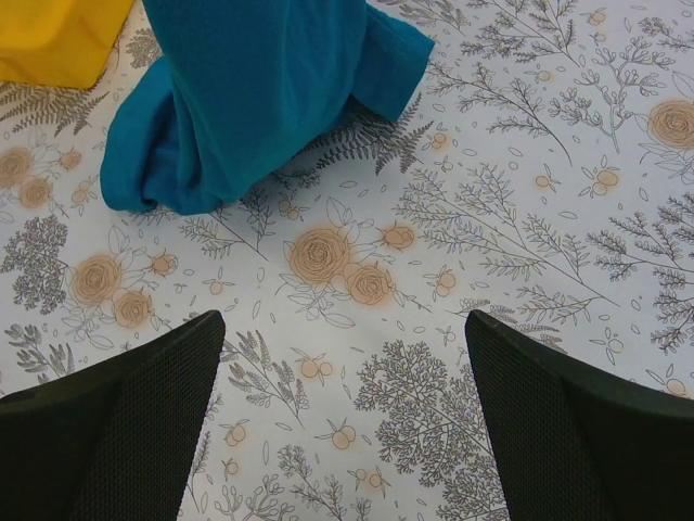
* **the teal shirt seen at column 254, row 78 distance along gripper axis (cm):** 10.9
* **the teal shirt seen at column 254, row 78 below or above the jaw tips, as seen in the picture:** above
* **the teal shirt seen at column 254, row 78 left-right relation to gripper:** left
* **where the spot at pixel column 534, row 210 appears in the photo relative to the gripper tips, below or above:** above
